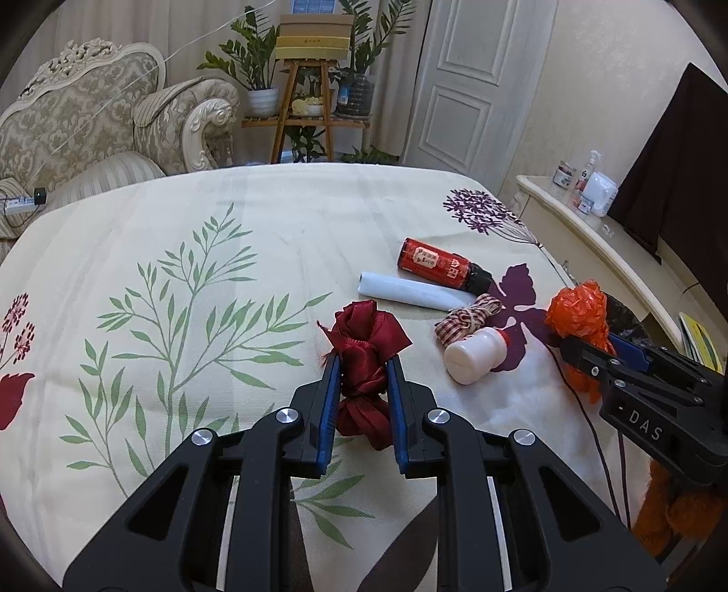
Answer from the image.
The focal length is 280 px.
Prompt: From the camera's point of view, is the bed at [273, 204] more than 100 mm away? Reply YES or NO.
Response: YES.

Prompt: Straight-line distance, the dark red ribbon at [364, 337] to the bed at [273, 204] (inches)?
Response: 7.5 in.

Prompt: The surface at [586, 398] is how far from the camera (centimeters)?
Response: 14.9 cm.

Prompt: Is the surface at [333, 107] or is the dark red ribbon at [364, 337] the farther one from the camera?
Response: The surface at [333, 107].

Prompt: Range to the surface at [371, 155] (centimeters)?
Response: 129.2 cm.

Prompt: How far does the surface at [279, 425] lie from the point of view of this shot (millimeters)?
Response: 71 mm.

